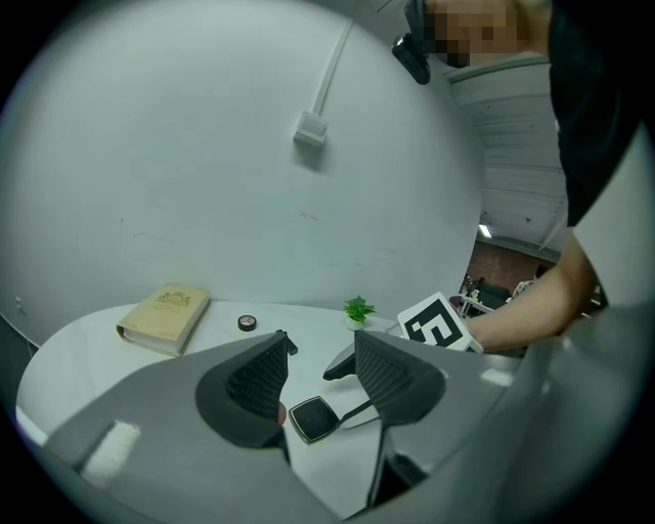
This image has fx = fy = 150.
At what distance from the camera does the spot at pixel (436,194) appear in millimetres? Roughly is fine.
The scene depth at the spot at pixel (436,194) is 766 mm.
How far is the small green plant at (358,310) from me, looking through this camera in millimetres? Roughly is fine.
The depth of the small green plant at (358,310) is 460 mm.
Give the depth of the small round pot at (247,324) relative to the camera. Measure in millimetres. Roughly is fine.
The range from the camera to the small round pot at (247,324) is 358 mm.
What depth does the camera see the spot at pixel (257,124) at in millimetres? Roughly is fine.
In camera coordinates, the spot at pixel (257,124) has a depth of 336 mm.
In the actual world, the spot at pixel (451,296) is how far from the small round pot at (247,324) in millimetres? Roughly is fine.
The small round pot at (247,324) lies at a distance from the spot at pixel (451,296) of about 1911 mm.
